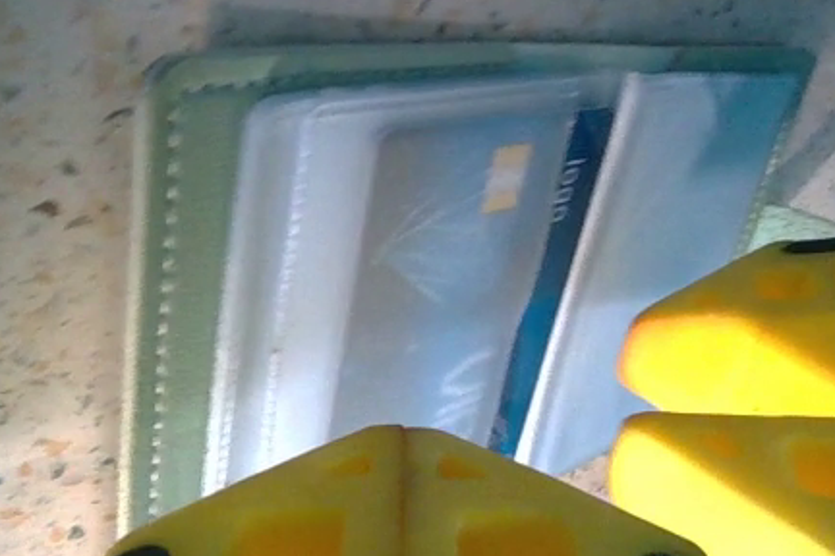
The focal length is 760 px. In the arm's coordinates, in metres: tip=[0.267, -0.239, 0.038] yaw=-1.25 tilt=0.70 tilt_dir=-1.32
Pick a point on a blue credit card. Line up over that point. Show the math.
Blue credit card: at (588, 145)
Going straight down, the gripper lands at: (315, 384)
Error right in the image ≈ 0.055 m
Error up in the image ≈ 0.021 m
Image right, in the arm's axes = (cos(yaw), sin(yaw)) = (cos(-1.25), sin(-1.25)) = (0.315, -0.949)
Image up, in the arm's axes = (-sin(yaw), cos(yaw)) = (0.949, 0.315)
Move = error right × image right + error up × image up = 0.055 × (0.315, -0.949) + 0.021 × (0.949, 0.315) = (0.037, -0.046) m
New position = tip + move = (0.267, -0.239) + (0.037, -0.046) = (0.304, -0.285) m
Distance to move = √(0.037² + (-0.046)²) = 0.059 m
Lined up before moving (within 0.02 m)? 0.059 ≥ 0.02, so no
